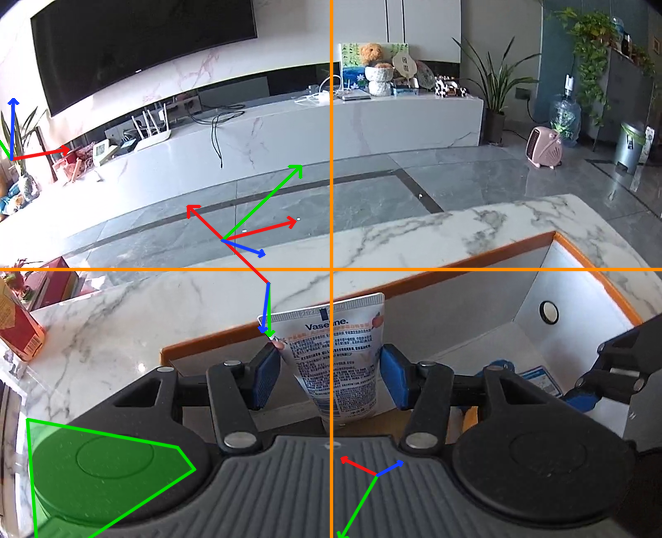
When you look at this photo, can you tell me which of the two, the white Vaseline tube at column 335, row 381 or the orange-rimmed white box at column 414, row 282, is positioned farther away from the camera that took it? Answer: the orange-rimmed white box
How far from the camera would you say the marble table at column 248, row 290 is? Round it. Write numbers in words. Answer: thirty-five centimetres
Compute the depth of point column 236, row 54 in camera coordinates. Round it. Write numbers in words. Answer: one hundred twenty-two centimetres
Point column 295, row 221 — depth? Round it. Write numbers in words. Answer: one hundred seventeen centimetres
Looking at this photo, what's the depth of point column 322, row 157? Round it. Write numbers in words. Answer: one hundred fifty-one centimetres
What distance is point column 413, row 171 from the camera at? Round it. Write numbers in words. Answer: one hundred forty centimetres
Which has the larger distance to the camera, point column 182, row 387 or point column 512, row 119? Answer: point column 512, row 119
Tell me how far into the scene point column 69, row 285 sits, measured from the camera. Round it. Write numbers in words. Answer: sixty-four centimetres
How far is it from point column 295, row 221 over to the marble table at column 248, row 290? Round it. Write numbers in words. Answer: eighty-five centimetres
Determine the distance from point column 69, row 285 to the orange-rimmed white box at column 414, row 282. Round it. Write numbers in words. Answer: ninety-two centimetres
